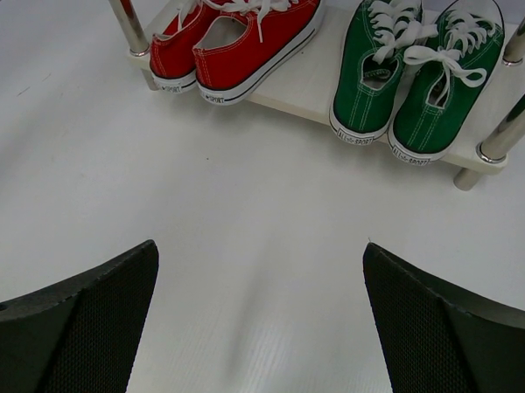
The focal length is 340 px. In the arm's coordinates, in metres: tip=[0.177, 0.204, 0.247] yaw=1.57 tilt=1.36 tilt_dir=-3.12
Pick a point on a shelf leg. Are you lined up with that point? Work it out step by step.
Shelf leg: at (130, 24)
Where the gripper would land if it went straight down: (281, 330)
Offset right in the picture: about -0.179 m
Offset up in the picture: about 0.352 m
Picture right, in the arm's axes = (cos(yaw), sin(yaw)) = (cos(1.57), sin(1.57)) = (0.001, 1.000)
Picture up, in the arm's axes = (-sin(yaw), cos(yaw)) = (-1.000, 0.001)
Move = offset right * picture right + offset up * picture up = -0.179 * (0.001, 1.000) + 0.352 * (-1.000, 0.001) = (-0.352, -0.179) m
Target = tip + move = (0.177, 0.204) + (-0.352, -0.179) = (-0.175, 0.025) m
Distance to move = sqrt((-0.352)^2 + (-0.179)^2) = 0.395 m
Lined up (within 0.02 m)? 0.395 >= 0.02, so no
